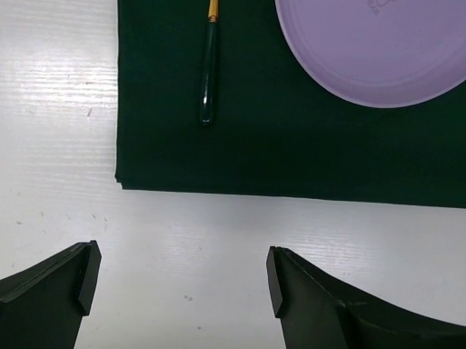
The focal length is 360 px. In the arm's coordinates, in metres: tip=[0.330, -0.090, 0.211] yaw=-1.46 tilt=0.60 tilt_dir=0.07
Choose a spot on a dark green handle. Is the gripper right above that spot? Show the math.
Dark green handle: pixel (210, 53)
Going straight down, the gripper lands at: (183, 173)
Offset right in the picture ≈ 0.023 m
Offset up in the picture ≈ 0.103 m
Picture right, in the arm's axes = (cos(yaw), sin(yaw)) = (cos(-1.46), sin(-1.46)) = (0.111, -0.994)
Picture up, in the arm's axes = (-sin(yaw), cos(yaw)) = (0.994, 0.111)
Move = offset right · picture right + offset up · picture up = 0.023 · (0.111, -0.994) + 0.103 · (0.994, 0.111) = (0.105, -0.011) m
Goal = tip + move = (0.330, -0.090) + (0.105, -0.011) = (0.435, -0.101) m
Distance to move = √(0.105² + (-0.011)²) = 0.106 m
Lined up (within 0.02 m)? 0.106 ≥ 0.02, so no
